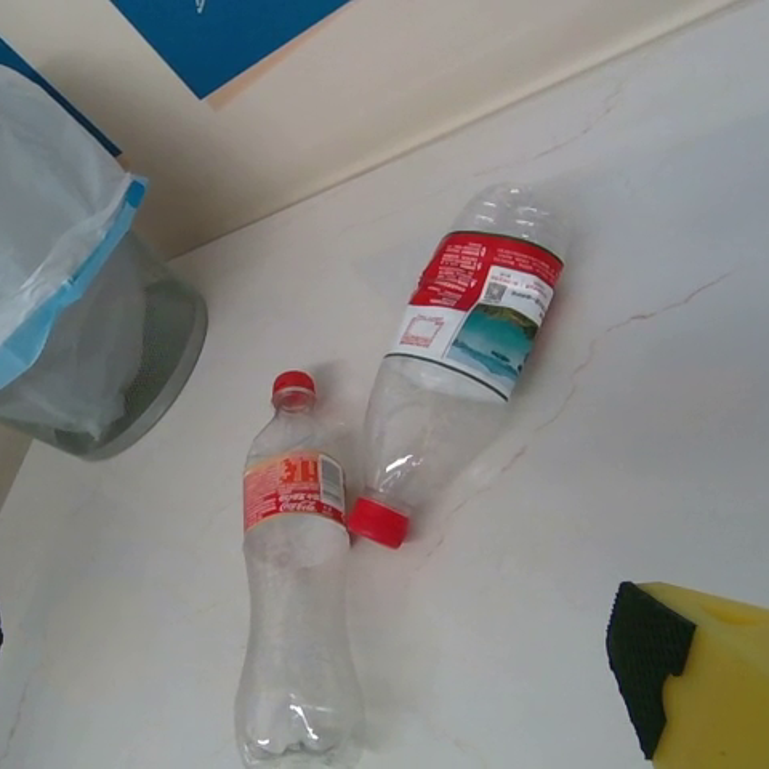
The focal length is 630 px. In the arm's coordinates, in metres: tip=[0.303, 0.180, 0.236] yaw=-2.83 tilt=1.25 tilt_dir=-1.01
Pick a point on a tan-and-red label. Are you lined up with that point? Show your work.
Tan-and-red label: pixel (303, 481)
Spot straight below the gripper: below the image
Error right in the image ≈ -0.129 m
Error up in the image ≈ 0.155 m
Image right, in the arm's axes = (cos(yaw), sin(yaw)) = (cos(-2.83), sin(-2.83)) = (-0.952, -0.307)
Image up, in the arm's axes = (-sin(yaw), cos(yaw)) = (0.307, -0.952)
Move = error right * image right + error up * image up = -0.129 * (-0.952, -0.307) + 0.155 * (0.307, -0.952) = (0.170, -0.108) m
Goal = tip + move = (0.303, 0.180) + (0.170, -0.108) = (0.473, 0.072) m
Length of the move = sqrt(0.170^2 + (-0.108)^2) = 0.201 m
Lined up (within 0.02 m)? 0.201 >= 0.02, so no
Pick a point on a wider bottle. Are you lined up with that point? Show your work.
Wider bottle: pixel (452, 364)
Spot straight below the gripper: below the image
Error right in the image ≈ -0.030 m
Error up in the image ≈ 0.193 m
Image right, in the arm's axes = (cos(yaw), sin(yaw)) = (cos(-2.83), sin(-2.83)) = (-0.952, -0.307)
Image up, in the arm's axes = (-sin(yaw), cos(yaw)) = (0.307, -0.952)
Move = error right * image right + error up * image up = -0.030 * (-0.952, -0.307) + 0.193 * (0.307, -0.952) = (0.088, -0.175) m
Goal = tip + move = (0.303, 0.180) + (0.088, -0.175) = (0.391, 0.005) m
Length of the move = sqrt(0.088^2 + (-0.175)^2) = 0.196 m
Lined up (within 0.02 m)? 0.196 >= 0.02, so no
